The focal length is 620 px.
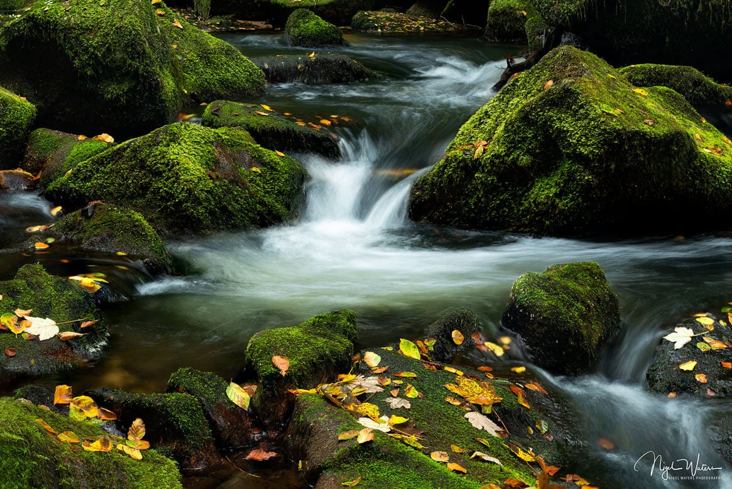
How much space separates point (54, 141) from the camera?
7.50m

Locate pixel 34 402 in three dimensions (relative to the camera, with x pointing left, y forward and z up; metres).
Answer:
(1.68, 3.13, -0.80)

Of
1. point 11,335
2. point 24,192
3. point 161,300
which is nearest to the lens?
point 11,335

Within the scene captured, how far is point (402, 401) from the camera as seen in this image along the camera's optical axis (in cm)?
334

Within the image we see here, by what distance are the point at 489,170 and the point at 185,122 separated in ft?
11.0

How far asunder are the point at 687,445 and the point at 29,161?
24.2 ft

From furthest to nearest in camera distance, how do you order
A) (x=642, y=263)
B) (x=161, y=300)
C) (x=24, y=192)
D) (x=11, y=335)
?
(x=24, y=192) > (x=642, y=263) > (x=161, y=300) > (x=11, y=335)

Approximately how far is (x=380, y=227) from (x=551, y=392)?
144 inches

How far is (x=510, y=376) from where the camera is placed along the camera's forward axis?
409 cm

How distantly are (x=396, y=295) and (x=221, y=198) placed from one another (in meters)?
2.28

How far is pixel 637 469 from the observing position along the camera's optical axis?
11.4ft

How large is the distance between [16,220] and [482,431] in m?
5.35

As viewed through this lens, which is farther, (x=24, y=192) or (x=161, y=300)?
(x=24, y=192)

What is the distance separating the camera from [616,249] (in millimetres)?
6305

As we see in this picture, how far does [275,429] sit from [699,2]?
31.5 feet

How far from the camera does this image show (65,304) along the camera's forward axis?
412 cm

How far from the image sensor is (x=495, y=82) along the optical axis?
1177 centimetres

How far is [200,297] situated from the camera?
5160 mm

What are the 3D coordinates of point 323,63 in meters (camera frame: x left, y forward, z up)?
(0.78, 11.44, 3.35)

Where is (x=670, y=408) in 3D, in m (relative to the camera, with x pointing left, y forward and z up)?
(-1.93, 3.91, -1.04)

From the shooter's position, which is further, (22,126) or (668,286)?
(22,126)

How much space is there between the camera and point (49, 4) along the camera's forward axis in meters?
7.86

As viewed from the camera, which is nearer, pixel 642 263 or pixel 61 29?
pixel 642 263
